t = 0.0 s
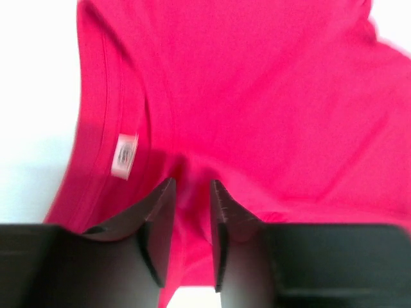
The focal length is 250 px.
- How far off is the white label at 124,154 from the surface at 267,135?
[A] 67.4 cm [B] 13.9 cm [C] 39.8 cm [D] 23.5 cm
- B
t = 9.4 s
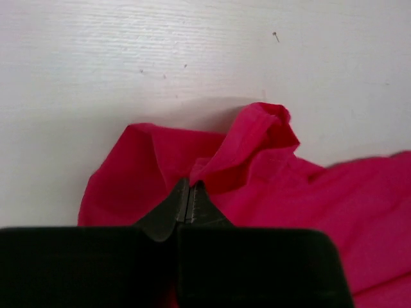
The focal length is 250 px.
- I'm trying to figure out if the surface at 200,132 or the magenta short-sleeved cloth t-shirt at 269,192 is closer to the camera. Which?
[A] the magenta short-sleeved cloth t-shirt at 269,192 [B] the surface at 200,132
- B
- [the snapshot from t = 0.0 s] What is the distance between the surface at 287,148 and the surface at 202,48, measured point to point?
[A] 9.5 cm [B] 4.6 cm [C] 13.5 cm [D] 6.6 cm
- C
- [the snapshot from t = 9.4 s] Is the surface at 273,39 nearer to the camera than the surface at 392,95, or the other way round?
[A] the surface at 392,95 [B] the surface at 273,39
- B
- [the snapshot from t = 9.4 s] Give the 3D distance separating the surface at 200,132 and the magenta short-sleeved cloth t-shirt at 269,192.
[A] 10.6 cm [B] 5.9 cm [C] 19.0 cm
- A
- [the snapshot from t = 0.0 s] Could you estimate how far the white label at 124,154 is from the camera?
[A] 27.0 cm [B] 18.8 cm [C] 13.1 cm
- B
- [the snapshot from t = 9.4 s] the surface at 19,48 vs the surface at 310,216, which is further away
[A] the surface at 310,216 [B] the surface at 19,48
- A
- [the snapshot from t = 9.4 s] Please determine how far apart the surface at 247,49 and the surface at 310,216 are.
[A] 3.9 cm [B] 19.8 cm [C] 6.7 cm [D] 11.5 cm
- B
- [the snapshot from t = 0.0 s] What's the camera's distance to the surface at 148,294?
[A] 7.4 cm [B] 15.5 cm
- A
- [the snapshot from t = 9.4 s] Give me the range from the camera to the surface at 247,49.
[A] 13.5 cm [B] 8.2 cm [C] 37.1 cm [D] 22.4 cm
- D
